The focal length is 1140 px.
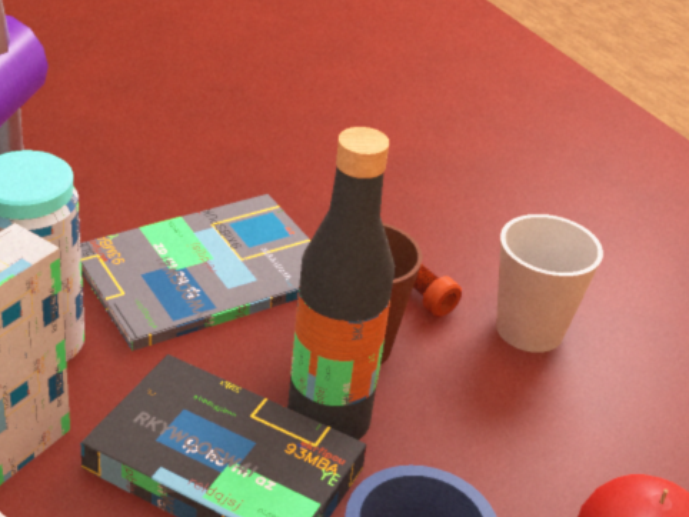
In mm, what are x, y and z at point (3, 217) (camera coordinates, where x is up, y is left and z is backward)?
(27, 224, -734)

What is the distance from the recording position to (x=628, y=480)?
699 mm

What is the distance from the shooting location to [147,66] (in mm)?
1192

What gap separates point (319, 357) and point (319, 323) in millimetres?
28

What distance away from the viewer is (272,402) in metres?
0.783

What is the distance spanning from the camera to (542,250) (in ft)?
2.960

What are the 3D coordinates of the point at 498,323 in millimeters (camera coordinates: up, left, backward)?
(-51, -120, -901)

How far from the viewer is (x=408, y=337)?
0.889 metres

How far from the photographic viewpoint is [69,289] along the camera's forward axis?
78.6cm

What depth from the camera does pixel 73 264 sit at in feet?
2.560

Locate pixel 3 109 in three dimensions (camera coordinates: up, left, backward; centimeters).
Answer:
(11.5, 26.3, -85.9)

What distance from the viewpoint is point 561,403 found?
849mm

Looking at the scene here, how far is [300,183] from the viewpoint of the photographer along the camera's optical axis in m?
1.044
